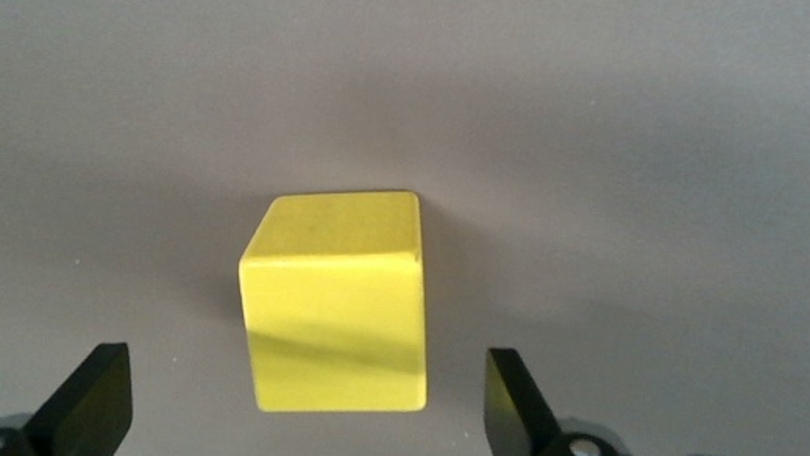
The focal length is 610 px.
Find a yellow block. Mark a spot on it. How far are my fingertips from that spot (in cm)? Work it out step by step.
Where the fingertips would meet: at (313, 363), depth ~ 16.4 cm
Yellow block: at (330, 269), depth ~ 15.9 cm
Forward = object depth - fingertip depth = 15.9 - 16.4 = -0.5 cm
Right of the fingertips ~ 0.5 cm
Down from the fingertips ~ -2.7 cm
Total distance = sqrt(forward**2 + right**2 + down**2) = sqrt((-0.5)**2 + 0.5**2 + (-2.7)**2) = 2.8 cm
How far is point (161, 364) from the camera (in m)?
0.23
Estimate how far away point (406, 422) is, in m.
0.23
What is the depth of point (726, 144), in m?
0.19
